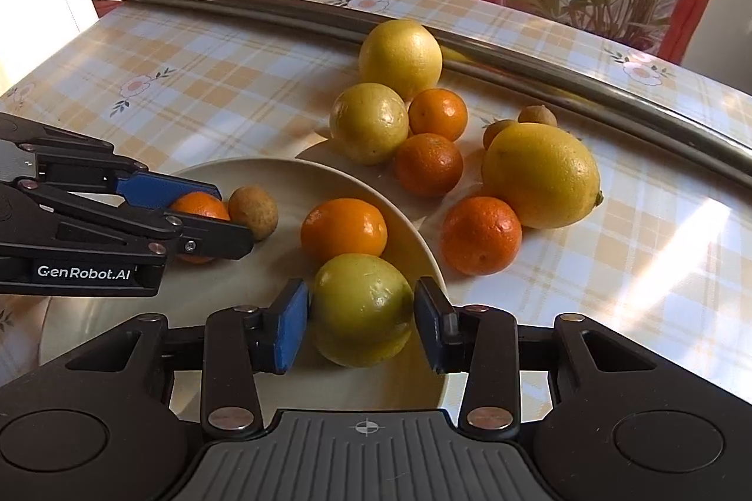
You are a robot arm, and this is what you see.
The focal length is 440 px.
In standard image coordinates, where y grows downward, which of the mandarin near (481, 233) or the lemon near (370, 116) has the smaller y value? The lemon.
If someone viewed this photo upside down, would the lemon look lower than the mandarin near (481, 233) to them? Yes.
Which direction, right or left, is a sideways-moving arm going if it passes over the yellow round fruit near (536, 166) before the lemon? Left.
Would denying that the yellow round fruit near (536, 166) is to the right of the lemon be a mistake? Yes.
